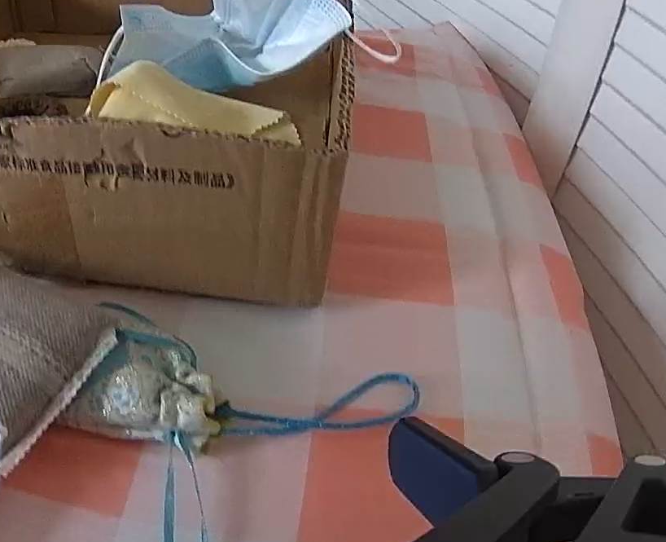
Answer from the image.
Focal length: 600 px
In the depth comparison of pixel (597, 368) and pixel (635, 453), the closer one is pixel (597, 368).
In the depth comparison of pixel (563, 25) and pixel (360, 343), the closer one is pixel (360, 343).
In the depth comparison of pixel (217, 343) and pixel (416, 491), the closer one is pixel (416, 491).
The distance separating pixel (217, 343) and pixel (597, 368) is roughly 16.7 cm.
